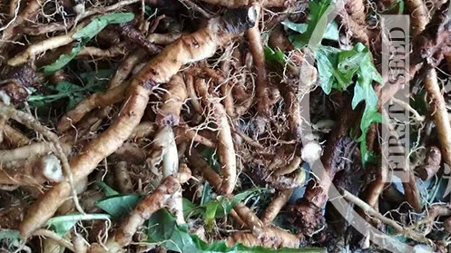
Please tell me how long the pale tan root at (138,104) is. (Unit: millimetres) 155 millimetres end to end.
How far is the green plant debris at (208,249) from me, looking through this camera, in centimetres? I'd estimate 36.6 centimetres.
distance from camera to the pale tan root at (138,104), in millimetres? Approximately 360 millimetres.
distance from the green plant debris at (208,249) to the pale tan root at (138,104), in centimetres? approx 7.9 centimetres
